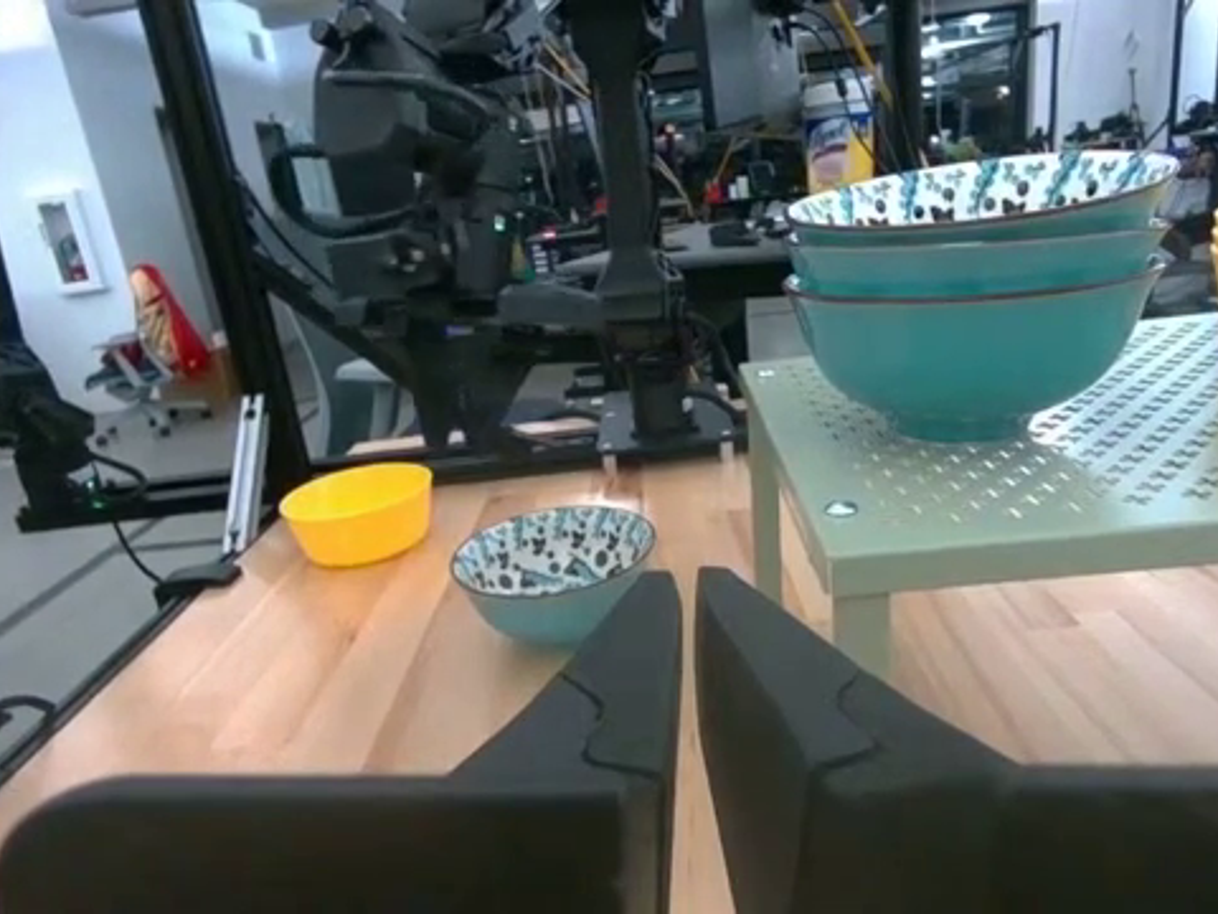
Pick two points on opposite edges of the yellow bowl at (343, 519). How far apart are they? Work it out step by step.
True size: about 10.3 cm
Edges: (294, 532), (429, 499)
Apparent size = sqrt((429 - 294)^2 + (532 - 499)^2) = 139 px
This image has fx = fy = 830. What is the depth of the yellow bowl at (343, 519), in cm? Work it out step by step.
Distance from the camera = focal length * true size / apparent size = 830 * 10.3 / 139 = 61.5 cm
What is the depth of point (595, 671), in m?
0.07
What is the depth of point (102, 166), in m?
4.63
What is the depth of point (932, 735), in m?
0.06
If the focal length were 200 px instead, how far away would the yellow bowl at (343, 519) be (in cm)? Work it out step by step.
Distance from the camera = focal length * true size / apparent size = 200 * 10.3 / 139 = 14.8 cm
